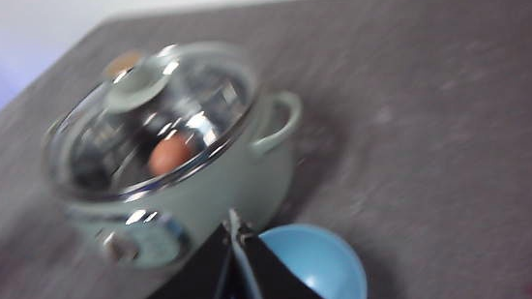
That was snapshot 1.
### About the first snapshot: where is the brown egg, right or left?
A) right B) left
B

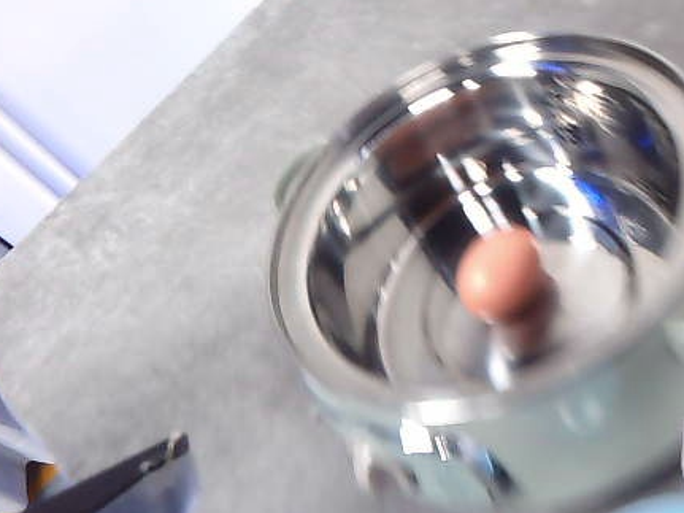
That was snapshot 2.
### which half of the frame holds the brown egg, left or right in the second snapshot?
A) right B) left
A

